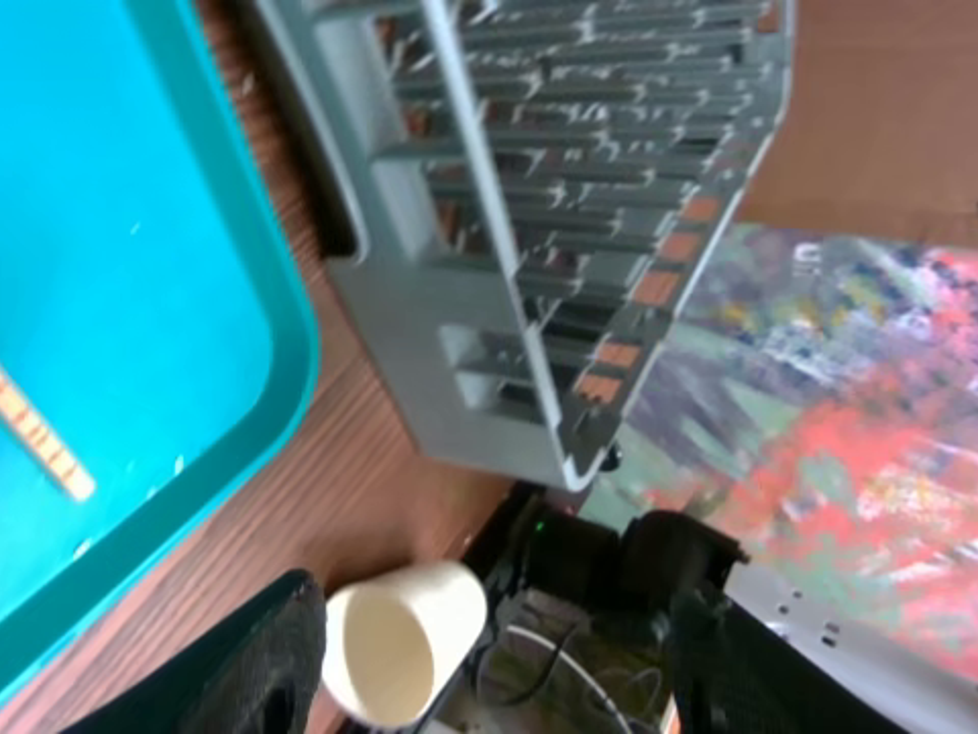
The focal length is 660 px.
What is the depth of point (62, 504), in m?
0.229
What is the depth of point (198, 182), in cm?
24.8
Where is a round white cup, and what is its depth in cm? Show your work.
Pixel: (404, 624)
Endpoints: (341, 592), (451, 672)
Size in the image = √((451 − 341)² + (672 − 592)²) = 136 px
True size ≈ 7.4 cm
Distance = focal length × true size ÷ size in the image = 660 × 7.4 ÷ 136 = 35.9 cm
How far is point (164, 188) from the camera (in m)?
0.237
